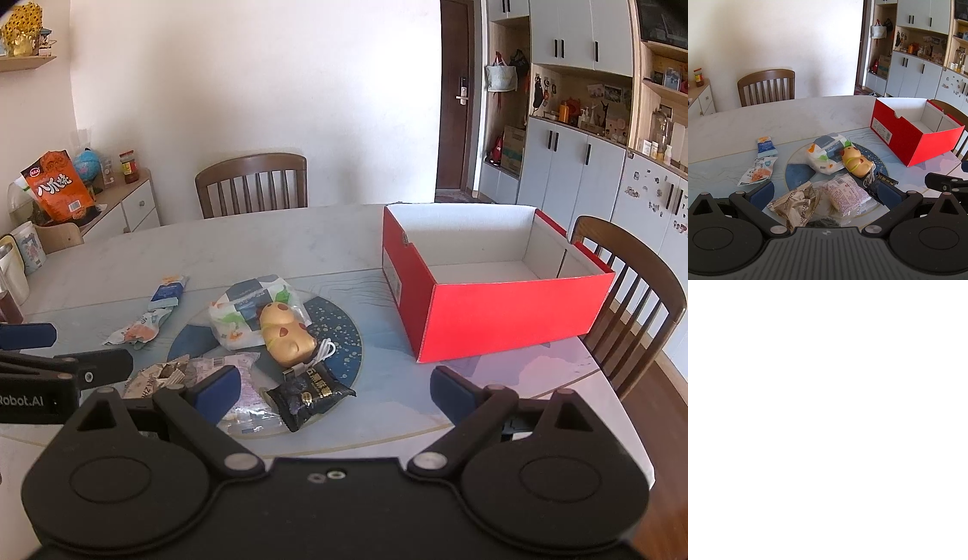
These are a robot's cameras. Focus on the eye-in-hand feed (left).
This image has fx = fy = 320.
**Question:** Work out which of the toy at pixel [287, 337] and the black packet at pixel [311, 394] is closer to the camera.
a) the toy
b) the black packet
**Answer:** b

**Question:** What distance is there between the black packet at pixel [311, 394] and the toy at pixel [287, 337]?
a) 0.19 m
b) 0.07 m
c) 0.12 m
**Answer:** b

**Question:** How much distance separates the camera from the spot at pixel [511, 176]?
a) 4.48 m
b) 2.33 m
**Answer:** b

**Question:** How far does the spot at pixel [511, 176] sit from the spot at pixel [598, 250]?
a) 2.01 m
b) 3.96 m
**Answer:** a

